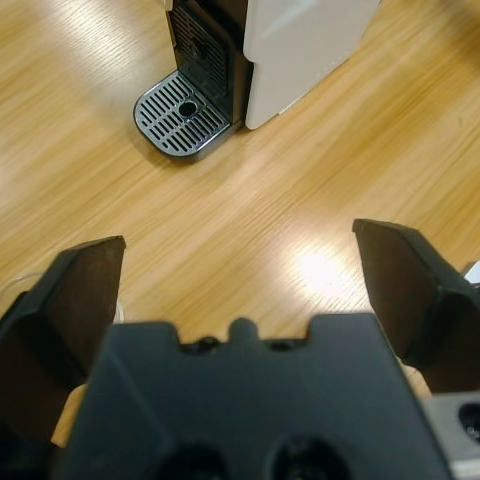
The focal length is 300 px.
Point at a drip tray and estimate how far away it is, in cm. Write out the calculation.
Position in the image: (175, 117)
Opposite edges: (149, 90), (204, 146)
Size in the image = √((204 - 149)² + (146 - 90)²) = 78 px
Physical size ≈ 8.3 cm
Depth = focal length × physical size / size in the image = 300 × 8.3 / 78 = 31.9 cm
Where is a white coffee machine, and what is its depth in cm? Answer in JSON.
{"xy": [251, 55], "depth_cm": 22.1}
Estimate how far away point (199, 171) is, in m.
0.322
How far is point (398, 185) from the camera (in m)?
0.339
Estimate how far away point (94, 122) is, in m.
0.321
